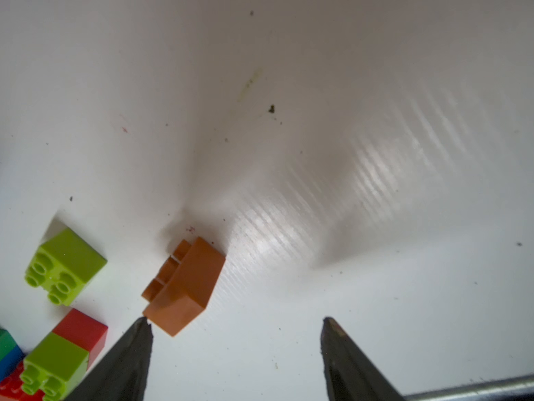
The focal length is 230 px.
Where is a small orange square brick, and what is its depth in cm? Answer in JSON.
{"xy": [186, 286], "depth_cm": 10.2}
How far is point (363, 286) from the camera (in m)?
0.115
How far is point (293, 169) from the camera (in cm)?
10.1
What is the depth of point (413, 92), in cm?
8.1
